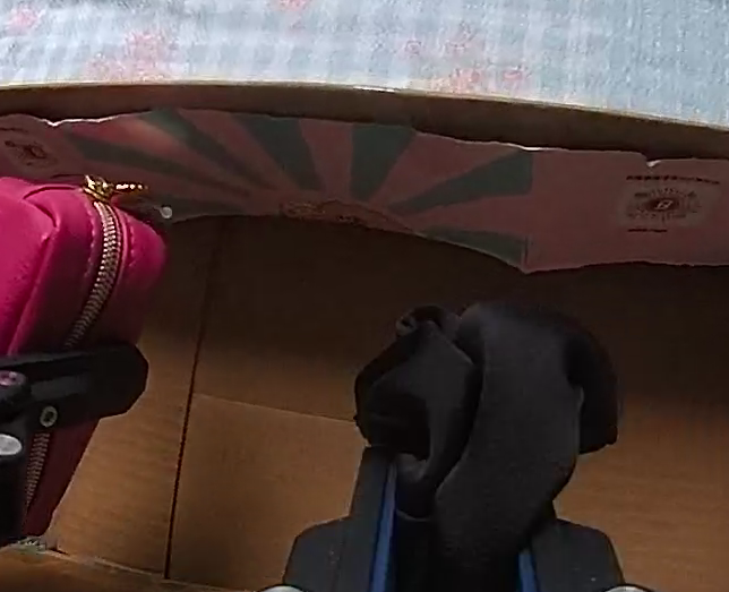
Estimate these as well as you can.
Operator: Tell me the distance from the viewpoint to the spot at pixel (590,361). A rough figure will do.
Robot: 4 inches.
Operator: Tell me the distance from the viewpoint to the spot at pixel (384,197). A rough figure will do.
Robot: 9 inches.
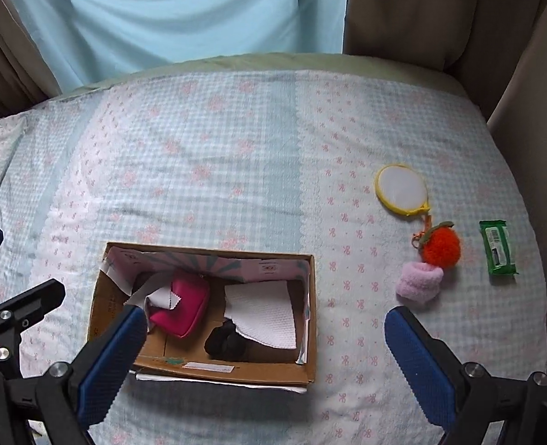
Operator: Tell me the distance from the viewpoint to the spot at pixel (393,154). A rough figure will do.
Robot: 21 inches.
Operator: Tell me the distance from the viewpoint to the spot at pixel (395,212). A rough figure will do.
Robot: 19 inches.
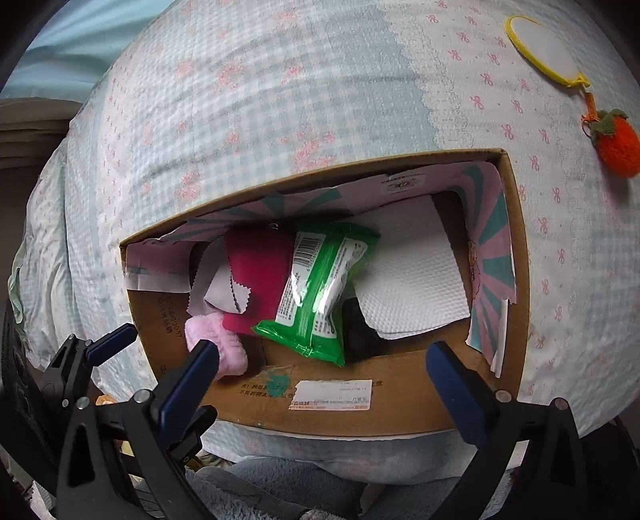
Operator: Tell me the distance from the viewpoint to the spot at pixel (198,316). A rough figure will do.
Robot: 9 inches.
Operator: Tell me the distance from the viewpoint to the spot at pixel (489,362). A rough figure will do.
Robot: 6 inches.
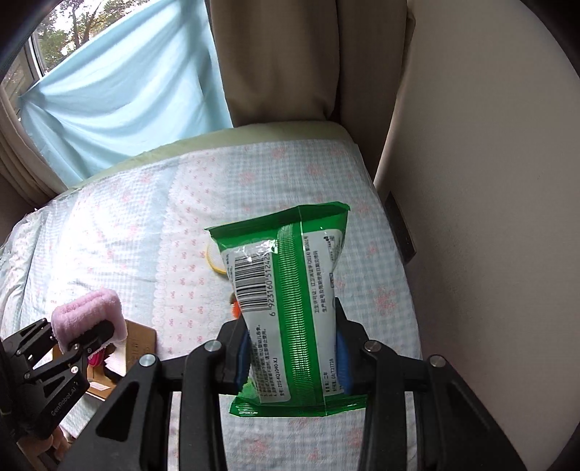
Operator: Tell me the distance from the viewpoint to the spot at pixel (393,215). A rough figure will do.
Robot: 29 inches.
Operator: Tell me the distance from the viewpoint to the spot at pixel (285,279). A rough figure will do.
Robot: 4 inches.
